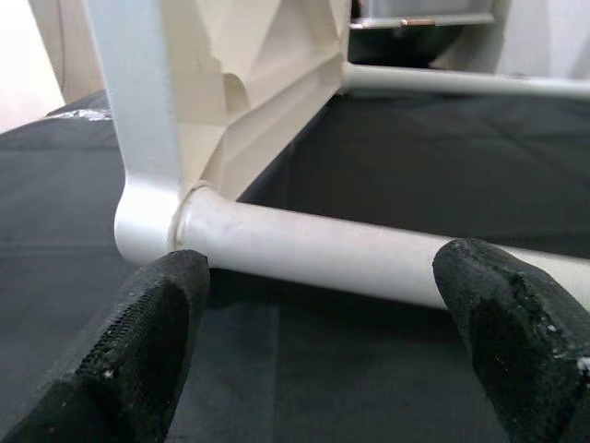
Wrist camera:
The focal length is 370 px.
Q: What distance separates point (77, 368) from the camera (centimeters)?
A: Maybe 5.8 centimeters.
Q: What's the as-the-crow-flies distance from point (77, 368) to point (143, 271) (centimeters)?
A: It's about 2.6 centimeters.
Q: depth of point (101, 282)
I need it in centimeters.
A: The camera is 21.3 centimeters from point (101, 282).
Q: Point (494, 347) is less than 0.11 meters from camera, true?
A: Yes
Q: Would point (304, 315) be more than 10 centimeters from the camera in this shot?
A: Yes
